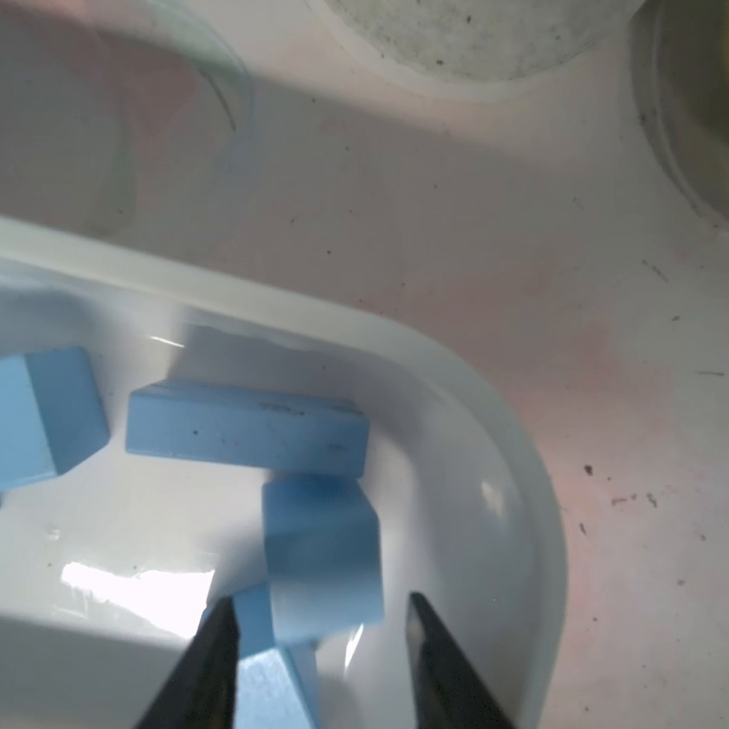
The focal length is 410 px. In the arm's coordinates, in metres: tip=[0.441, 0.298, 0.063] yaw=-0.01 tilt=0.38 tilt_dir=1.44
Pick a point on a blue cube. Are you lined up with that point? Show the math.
Blue cube: at (272, 685)
Going straight down, the gripper lands at: (312, 582)
Offset right in the picture ≈ -0.011 m
Offset up in the picture ≈ -0.027 m
Picture right, in the arm's axes = (cos(yaw), sin(yaw)) = (cos(-0.01), sin(-0.01)) = (1.000, -0.010)
Picture up, in the arm's axes = (-sin(yaw), cos(yaw)) = (0.010, 1.000)
Move = offset right * picture right + offset up * picture up = -0.011 * (1.000, -0.010) + (-0.027) * (0.010, 1.000) = (-0.011, -0.027) m
Target = tip + move = (0.441, 0.298) + (-0.011, -0.027) = (0.430, 0.271) m
Distance to move = sqrt((-0.011)^2 + (-0.027)^2) = 0.029 m
Lined up (within 0.02 m)? 0.029 >= 0.02, so no
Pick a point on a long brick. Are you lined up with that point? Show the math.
Long brick: at (247, 428)
Going straight down, the gripper lands at: (312, 582)
Offset right in the picture ≈ -0.017 m
Offset up in the picture ≈ 0.038 m
Picture right, in the arm's axes = (cos(yaw), sin(yaw)) = (cos(-0.01), sin(-0.01)) = (1.000, -0.010)
Picture up, in the arm's axes = (-sin(yaw), cos(yaw)) = (0.010, 1.000)
Move = offset right * picture right + offset up * picture up = -0.017 * (1.000, -0.010) + 0.038 * (0.010, 1.000) = (-0.017, 0.038) m
Target = tip + move = (0.441, 0.298) + (-0.017, 0.038) = (0.424, 0.336) m
Distance to move = sqrt((-0.017)^2 + 0.038^2) = 0.042 m
Lined up (within 0.02 m)? 0.042 >= 0.02, so no
